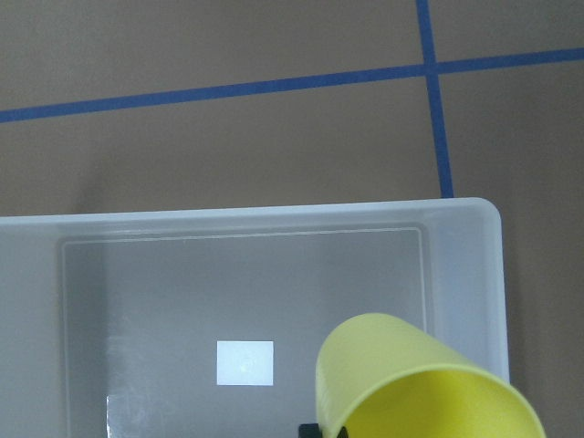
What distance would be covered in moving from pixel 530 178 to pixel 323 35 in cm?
20.3

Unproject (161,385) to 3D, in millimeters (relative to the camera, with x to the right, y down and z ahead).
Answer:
(-106, 133, 343)

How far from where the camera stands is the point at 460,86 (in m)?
0.344

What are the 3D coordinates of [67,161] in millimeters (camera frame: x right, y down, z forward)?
(-188, -51, 356)

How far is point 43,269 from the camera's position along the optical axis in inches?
13.88

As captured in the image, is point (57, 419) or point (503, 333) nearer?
point (503, 333)

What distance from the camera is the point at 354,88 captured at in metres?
0.345

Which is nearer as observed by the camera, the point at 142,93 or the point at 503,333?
the point at 503,333

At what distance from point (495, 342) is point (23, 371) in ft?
1.195

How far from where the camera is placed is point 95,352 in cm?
34.6

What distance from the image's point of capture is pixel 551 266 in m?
0.339

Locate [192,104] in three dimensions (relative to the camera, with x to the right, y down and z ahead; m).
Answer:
(-0.081, -0.096, 0.348)

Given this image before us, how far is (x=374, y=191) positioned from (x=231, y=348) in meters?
0.171

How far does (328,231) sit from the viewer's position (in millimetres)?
343

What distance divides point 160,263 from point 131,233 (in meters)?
0.034

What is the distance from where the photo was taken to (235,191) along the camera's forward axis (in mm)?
343

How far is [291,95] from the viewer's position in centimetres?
34.5

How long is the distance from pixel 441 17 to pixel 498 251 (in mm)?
197

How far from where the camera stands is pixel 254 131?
345 millimetres

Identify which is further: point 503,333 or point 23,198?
point 23,198

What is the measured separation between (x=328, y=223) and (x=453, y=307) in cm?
11.7
